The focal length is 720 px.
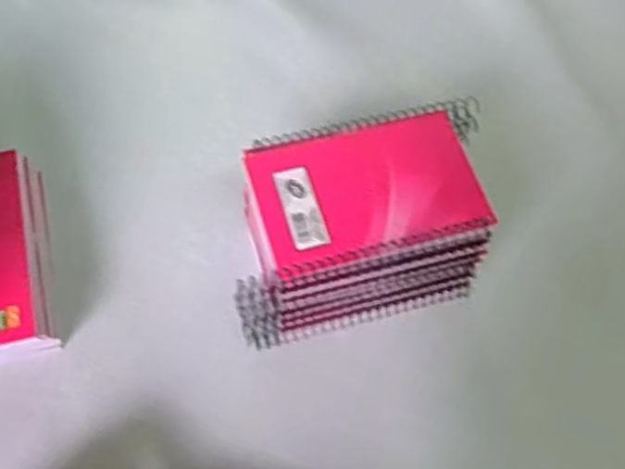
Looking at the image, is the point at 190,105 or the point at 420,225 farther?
the point at 190,105

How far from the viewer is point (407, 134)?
1.451 feet

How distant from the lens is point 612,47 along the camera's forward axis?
1.798 feet

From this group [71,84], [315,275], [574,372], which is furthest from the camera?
[71,84]

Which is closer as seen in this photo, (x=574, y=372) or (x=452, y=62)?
(x=574, y=372)

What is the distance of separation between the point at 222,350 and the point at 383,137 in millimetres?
168

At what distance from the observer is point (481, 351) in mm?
478

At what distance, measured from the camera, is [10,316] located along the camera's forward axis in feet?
1.351

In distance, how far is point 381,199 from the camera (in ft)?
1.376

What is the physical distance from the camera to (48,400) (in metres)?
0.436

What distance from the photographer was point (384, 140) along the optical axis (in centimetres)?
44.1

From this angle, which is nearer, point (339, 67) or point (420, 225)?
point (420, 225)

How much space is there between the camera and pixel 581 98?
537mm

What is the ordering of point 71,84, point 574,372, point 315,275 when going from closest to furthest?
point 315,275, point 574,372, point 71,84

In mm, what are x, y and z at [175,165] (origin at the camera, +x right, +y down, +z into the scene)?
(-101, -51, 516)

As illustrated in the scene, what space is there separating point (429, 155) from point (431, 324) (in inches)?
4.51

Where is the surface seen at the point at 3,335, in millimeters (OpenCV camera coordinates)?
(-181, 59, 408)

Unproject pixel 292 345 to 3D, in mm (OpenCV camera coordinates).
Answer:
(-14, 70, 462)

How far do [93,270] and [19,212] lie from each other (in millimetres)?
65

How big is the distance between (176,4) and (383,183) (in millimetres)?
260

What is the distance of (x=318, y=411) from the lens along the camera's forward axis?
1.490 feet

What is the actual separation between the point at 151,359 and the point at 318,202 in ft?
0.486

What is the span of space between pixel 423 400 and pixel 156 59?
31.8cm
